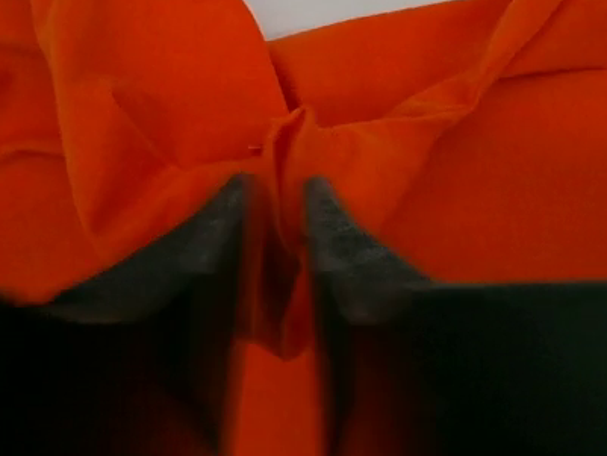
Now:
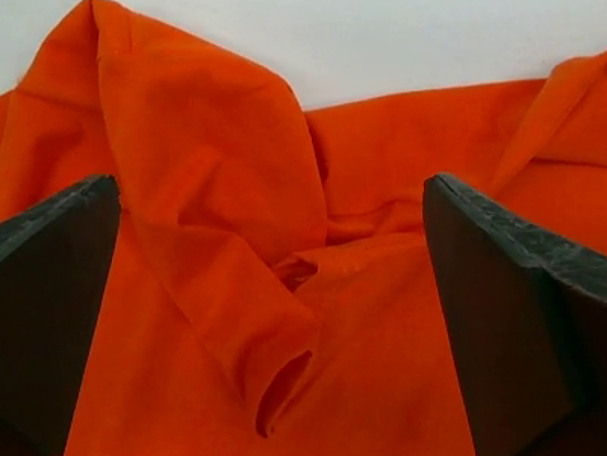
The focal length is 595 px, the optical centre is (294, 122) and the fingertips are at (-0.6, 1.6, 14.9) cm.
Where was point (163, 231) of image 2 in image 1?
[101, 166]
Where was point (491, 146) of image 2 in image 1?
[469, 58]
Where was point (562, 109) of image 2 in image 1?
[549, 6]
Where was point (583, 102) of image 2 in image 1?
out of view
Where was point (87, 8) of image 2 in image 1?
out of view
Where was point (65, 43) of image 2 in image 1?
out of view
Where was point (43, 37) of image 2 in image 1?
out of view
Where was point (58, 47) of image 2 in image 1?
out of view
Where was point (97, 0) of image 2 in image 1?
out of view
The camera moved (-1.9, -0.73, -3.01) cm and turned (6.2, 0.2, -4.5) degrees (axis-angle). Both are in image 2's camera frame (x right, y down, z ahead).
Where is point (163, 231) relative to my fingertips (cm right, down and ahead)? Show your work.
Match in image 1: (101, 166)
Lens distortion: small
Without the rotation = (101, 166) rotated by (-6.2, -0.2, 4.5) degrees = (91, 216)
Disparity in x = 91 - 163 = -72 px
Pixels from centre = 91 - 294 = -203 px
Depth = (focal length * move right - pixels from centre * move ahead) / disparity = (595 * (-1.9) - (-203) * (-3.01)) / (-72) = (-1130.5 - 611.03) / (-72) = -1741.53 / (-72) = 24.2 cm
Right of the camera = (x - centre x) * depth / focal length = (163 - 294) * 24.2 / 595 = -5.3 cm
Down from the camera = (y - centre y) * depth / focal length = (231 - 122) * 24.2 / 595 = 4.4 cm
From the fingertips = (right, down, depth) - fingertips = (-5.3, 4.4, 24.2) - (-0.6, 1.6, 14.9) = (-4.7, 2.8, 9.3) cm
Between the fingers? no
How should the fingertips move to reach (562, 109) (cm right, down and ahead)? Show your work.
Match in image 1: (549, 6)
Lens distortion: small, but there's too little parallax to triangulate reliably
Depth by eye ≈ 28.0 cm
Right of the camera = (x - centre x) * depth / focal length = (562 - 294) * 28.0 / 595 = 12.6 cm
Down from the camera = (y - centre y) * depth / focal length = (109 - 122) * 28.0 / 595 = -0.6 cm
From the fingertips = (right, down, depth) - fingertips = (12.6, -0.6, 28.0) - (-0.6, 1.6, 14.9) = (13.2, -2.2, 13.1) cm
Between the fingers? no
